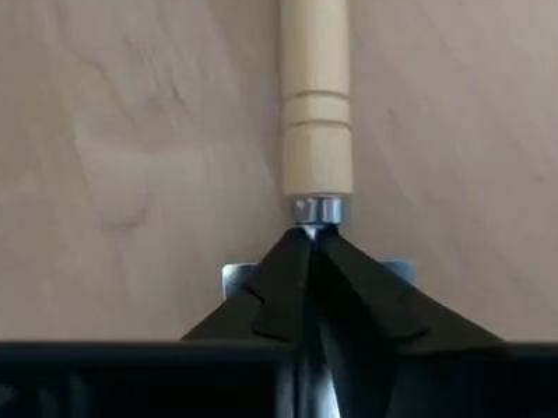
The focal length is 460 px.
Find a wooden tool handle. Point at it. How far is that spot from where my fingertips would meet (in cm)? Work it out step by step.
Where the fingertips would meet: at (304, 247), depth ≈ 10.9 cm
Wooden tool handle: at (318, 160), depth ≈ 9.2 cm
Ahead = object depth − fingertip depth = 9.2 − 10.9 = -1.7 cm
Right of the fingertips ≈ 0.1 cm
Down from the fingertips ≈ -2.1 cm
Straight-line distance = √(ahead² + right² + down²) = √((-1.7)² + 0.1² + (-2.1)²) = 2.7 cm
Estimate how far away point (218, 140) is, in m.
0.10
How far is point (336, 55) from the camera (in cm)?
9.4
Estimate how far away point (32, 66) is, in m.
0.10
